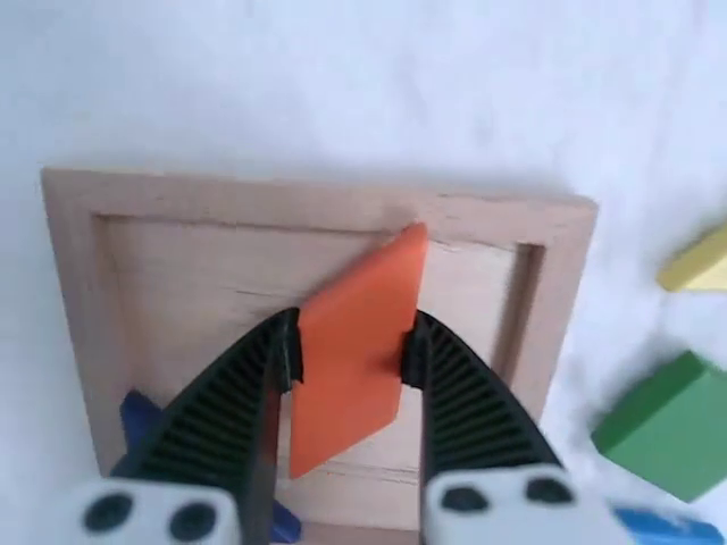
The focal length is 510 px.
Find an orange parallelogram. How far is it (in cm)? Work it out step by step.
Pixel: (358, 341)
Opposite edges: (300, 341), (401, 357)
Size in the image = sqrt((401 - 300)**2 + (357 - 341)**2) = 102 px
Actual size ~ 2.6 cm
Depth = focal length * actual size / size in the image = 510 * 2.6 / 102 = 13.0 cm
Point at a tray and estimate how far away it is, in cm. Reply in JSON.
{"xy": [319, 187], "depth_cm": 12.5}
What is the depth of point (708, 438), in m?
0.138
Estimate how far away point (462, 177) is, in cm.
12.7
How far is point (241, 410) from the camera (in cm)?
9.7
